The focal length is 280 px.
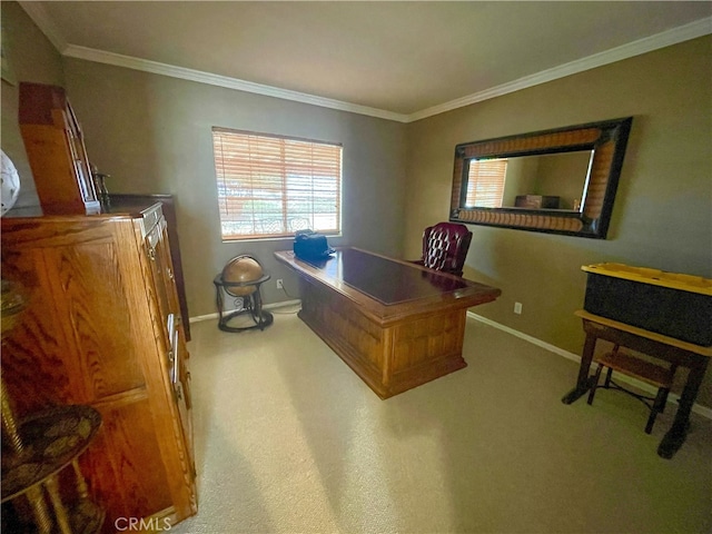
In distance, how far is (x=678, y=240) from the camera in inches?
76.6

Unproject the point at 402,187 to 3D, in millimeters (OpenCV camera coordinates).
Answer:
(688, -1185, 4184)

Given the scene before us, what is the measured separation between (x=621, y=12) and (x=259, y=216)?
332 centimetres

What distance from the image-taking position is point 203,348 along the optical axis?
263 centimetres

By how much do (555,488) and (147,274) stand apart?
81.0 inches

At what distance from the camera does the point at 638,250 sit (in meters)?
2.12

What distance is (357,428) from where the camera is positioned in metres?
1.73

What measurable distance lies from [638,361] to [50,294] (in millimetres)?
2973

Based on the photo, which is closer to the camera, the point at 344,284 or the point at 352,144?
the point at 344,284

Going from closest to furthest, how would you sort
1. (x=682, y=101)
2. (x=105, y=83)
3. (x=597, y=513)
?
(x=597, y=513), (x=682, y=101), (x=105, y=83)

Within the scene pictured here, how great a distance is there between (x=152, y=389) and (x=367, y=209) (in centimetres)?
333

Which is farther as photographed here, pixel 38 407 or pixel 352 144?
pixel 352 144

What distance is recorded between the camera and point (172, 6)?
5.64 feet

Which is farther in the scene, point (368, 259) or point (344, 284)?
point (368, 259)

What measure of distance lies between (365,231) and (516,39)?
2.54m

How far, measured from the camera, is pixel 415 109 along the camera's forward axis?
3.65 meters

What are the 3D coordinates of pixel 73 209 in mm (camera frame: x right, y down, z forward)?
(-1089, -221, 1084)

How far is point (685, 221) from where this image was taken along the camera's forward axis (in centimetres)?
191

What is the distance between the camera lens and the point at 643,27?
1.82 meters

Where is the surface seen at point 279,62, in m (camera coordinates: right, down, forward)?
(-0.66, -1.76, 2.42)

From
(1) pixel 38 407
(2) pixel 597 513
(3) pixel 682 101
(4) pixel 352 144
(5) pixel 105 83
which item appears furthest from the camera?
(4) pixel 352 144

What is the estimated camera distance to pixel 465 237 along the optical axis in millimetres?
2611

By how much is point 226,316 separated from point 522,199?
341cm
